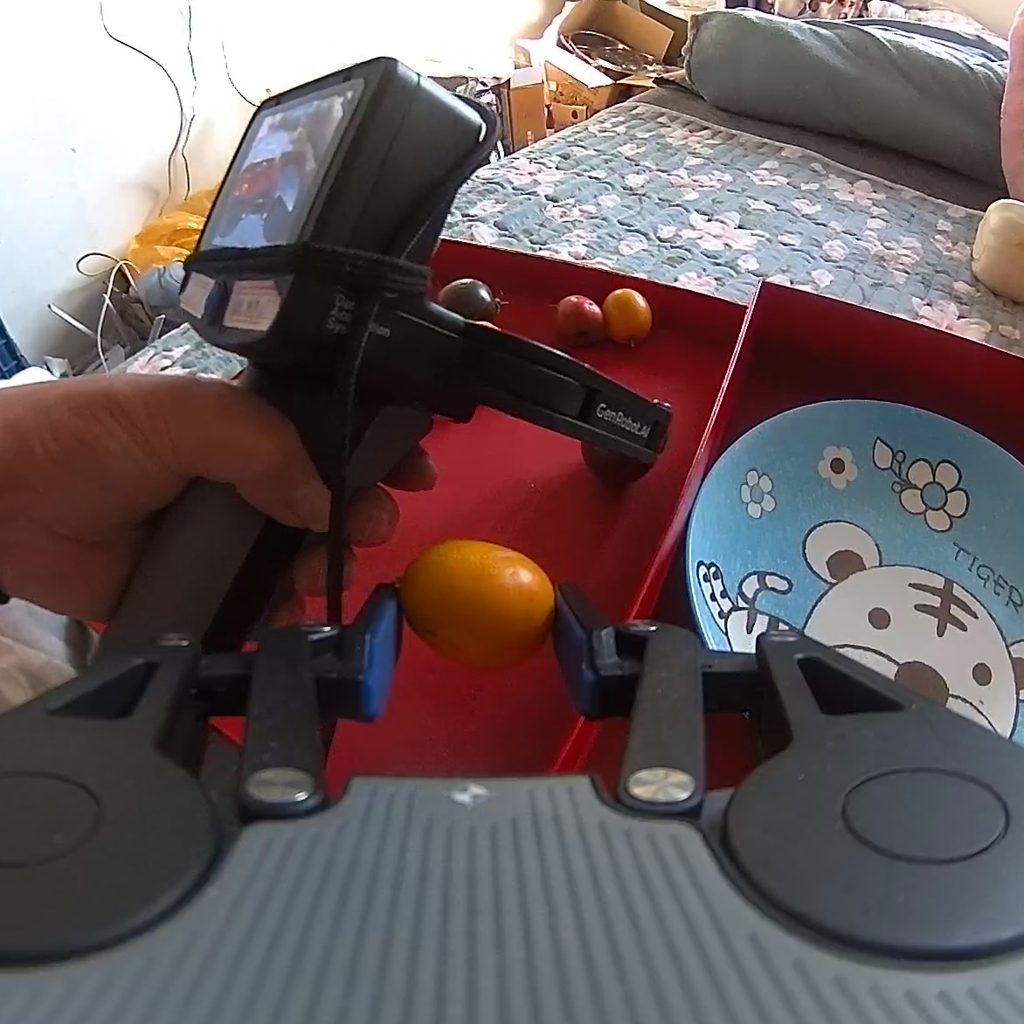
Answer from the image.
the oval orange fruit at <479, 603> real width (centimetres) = 3.2
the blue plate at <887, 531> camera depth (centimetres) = 25.8
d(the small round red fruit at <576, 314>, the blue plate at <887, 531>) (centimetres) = 21.4
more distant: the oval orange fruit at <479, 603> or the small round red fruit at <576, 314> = small round red fruit
